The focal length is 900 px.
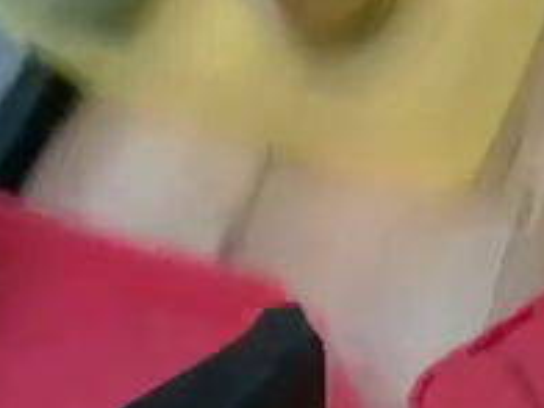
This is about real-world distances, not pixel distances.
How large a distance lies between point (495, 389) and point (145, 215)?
0.199m

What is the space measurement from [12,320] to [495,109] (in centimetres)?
19.5

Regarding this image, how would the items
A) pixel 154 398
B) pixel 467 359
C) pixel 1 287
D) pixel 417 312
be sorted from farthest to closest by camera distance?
1. pixel 1 287
2. pixel 417 312
3. pixel 467 359
4. pixel 154 398

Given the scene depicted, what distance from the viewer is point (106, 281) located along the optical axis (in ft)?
1.084

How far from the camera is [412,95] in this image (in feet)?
1.100

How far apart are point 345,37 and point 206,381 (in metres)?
0.281

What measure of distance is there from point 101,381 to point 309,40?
0.480 feet

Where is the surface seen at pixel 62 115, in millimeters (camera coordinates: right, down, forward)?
(-84, -37, 402)

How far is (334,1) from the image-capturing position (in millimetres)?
335

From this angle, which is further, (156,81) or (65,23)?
(65,23)

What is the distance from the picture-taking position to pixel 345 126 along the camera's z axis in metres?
0.281

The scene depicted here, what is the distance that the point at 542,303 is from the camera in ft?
0.646

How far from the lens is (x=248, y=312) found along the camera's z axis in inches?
11.08

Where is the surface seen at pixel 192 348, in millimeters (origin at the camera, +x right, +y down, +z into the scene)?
(-26, 50, 325)

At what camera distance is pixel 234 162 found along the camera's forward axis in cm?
35.7

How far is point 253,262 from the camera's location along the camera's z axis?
334 millimetres

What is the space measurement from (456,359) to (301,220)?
0.457 ft

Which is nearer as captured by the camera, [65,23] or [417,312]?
[417,312]

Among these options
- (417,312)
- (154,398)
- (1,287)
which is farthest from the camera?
(1,287)

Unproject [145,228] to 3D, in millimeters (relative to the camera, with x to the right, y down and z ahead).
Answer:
(-46, 9, 360)

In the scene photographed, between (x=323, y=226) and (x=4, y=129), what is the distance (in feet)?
0.462

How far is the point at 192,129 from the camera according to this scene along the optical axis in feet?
1.208

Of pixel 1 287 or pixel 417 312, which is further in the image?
pixel 1 287
